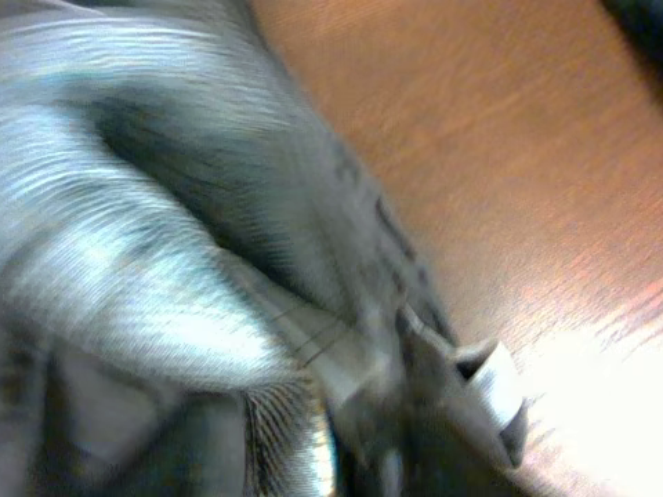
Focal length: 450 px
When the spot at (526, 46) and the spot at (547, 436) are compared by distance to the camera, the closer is the spot at (547, 436).
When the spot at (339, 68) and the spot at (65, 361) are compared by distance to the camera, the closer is the spot at (65, 361).
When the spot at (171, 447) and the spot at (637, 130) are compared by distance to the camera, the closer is the spot at (171, 447).
